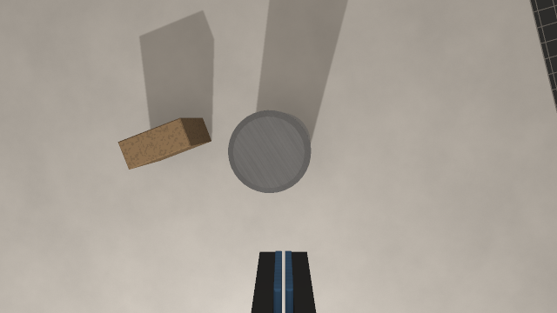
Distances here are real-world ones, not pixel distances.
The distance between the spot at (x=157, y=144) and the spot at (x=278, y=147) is 11 centimeters.
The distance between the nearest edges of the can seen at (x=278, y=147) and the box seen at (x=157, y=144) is 4 centimeters.
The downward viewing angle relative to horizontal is 84°.
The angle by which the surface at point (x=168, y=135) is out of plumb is 90°.
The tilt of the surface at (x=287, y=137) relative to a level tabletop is 0°.
